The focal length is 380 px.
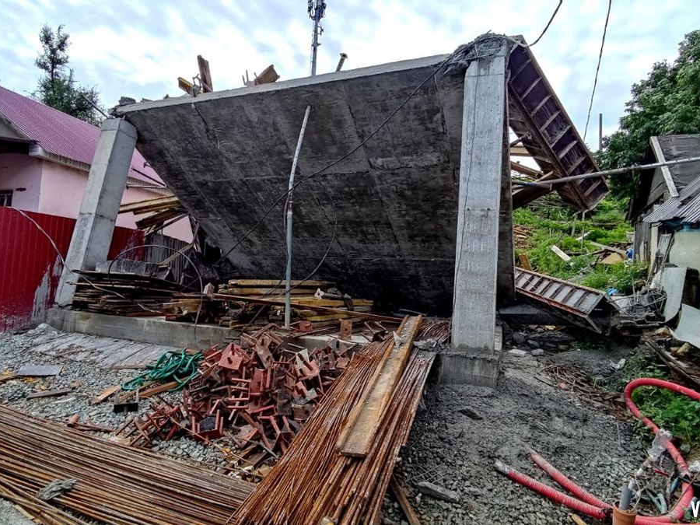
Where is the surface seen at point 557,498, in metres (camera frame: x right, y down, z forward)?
(1.38, 1.59, 2.66)

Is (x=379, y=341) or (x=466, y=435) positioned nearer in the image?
(x=466, y=435)

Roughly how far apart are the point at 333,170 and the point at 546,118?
4.54 metres

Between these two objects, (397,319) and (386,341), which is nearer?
(386,341)

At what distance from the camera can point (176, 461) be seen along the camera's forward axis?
2809mm

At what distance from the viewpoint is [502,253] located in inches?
279

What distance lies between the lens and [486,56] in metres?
4.95

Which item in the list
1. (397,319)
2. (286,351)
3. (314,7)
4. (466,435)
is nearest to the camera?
(466,435)

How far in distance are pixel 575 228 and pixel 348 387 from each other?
59.5 ft

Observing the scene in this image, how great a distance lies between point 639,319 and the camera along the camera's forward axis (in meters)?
6.60

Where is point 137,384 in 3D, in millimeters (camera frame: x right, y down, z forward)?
(-2535, 1447, 4369)

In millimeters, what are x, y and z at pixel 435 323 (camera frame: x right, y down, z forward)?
(1321, 967, 6133)

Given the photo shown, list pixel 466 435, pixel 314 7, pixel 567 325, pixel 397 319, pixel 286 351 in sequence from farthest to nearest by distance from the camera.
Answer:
pixel 314 7
pixel 567 325
pixel 397 319
pixel 286 351
pixel 466 435

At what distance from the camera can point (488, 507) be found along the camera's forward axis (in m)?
2.59

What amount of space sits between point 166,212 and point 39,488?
319 inches

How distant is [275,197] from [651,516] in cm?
671

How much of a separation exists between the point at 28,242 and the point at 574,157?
11.0 meters

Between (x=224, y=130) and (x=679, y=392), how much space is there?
7.05 m

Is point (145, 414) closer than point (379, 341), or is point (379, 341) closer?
point (145, 414)

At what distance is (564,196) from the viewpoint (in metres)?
9.87

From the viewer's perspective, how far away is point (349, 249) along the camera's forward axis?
802 cm

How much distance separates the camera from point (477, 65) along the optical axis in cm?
498

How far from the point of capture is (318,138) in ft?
20.4
